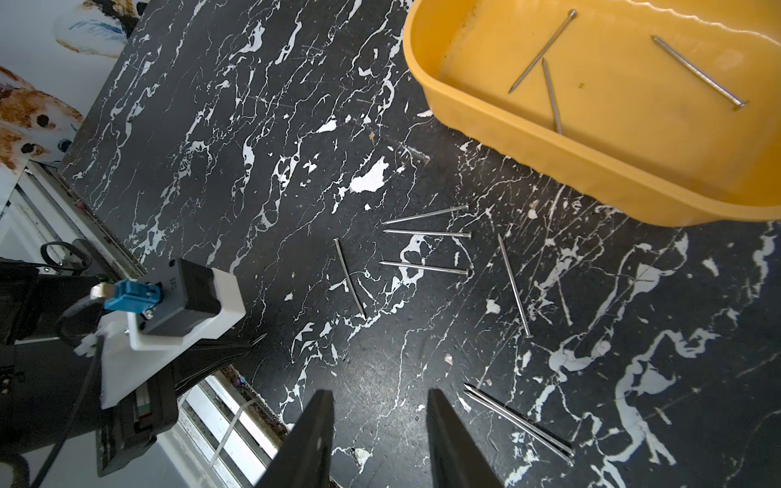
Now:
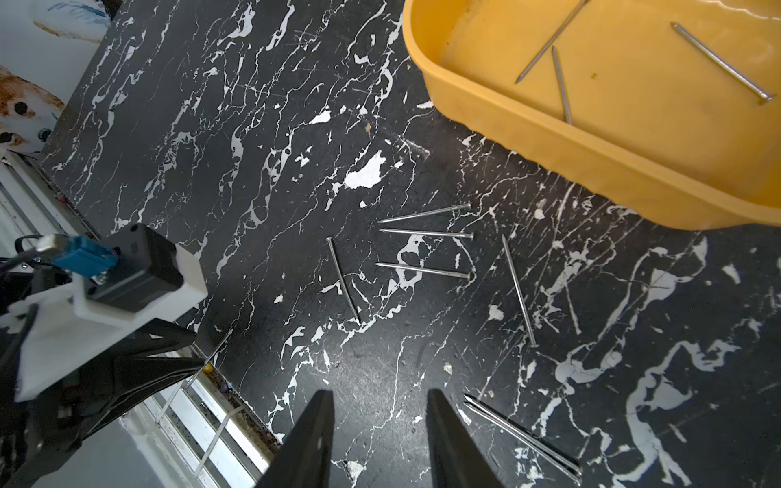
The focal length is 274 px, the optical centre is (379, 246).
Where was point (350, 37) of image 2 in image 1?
[354, 51]
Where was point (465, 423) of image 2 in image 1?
[465, 411]
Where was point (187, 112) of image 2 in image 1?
[201, 123]
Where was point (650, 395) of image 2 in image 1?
[637, 380]
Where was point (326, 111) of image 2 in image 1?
[332, 120]
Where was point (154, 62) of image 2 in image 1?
[169, 75]
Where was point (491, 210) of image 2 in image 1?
[487, 211]
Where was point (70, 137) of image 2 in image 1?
[90, 147]
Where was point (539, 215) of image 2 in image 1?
[533, 215]
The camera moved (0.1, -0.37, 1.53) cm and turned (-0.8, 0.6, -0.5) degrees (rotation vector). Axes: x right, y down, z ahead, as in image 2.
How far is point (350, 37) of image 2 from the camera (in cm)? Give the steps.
Match in image 1: (354, 51)
Lens distortion: small, but non-square pixels can throw off triangulation
Depth by eye ≈ 27.1 cm
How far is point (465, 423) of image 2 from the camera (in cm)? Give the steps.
Match in image 1: (465, 411)
Lens distortion: small, but non-square pixels can throw off triangulation
Depth by eye ≈ 19.6 cm
